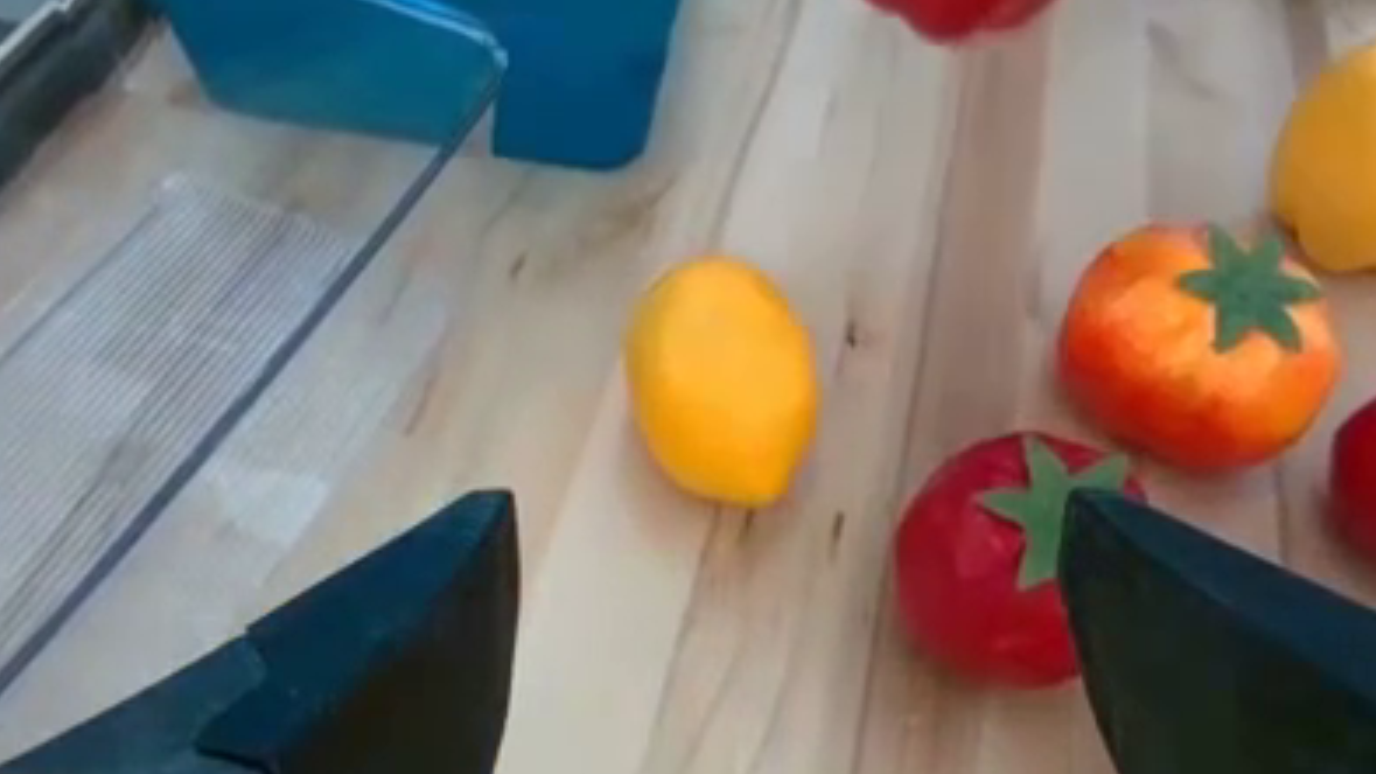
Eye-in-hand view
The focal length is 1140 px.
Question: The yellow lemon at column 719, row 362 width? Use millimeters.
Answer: Somewhere near 53mm.

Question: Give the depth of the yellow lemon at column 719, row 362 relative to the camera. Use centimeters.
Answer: About 31.8cm from the camera.

